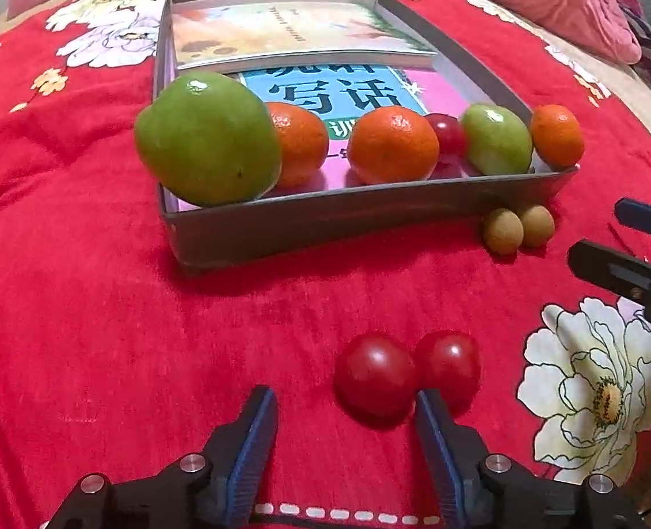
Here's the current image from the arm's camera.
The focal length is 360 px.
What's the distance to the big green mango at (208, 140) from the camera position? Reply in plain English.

9.7 cm, roughly.

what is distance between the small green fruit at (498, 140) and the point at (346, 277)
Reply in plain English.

Looks like 11.2 cm.

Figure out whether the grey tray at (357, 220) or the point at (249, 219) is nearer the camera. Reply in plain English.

the point at (249, 219)

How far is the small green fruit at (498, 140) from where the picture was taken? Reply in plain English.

I'd say 16.6 cm.

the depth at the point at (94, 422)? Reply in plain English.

9.9 cm.

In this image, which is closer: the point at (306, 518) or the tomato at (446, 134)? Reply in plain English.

Should be the point at (306, 518).

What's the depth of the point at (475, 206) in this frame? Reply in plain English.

The point at (475, 206) sits about 16.5 cm away.

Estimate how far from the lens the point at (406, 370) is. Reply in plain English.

Depth: 11.6 cm.

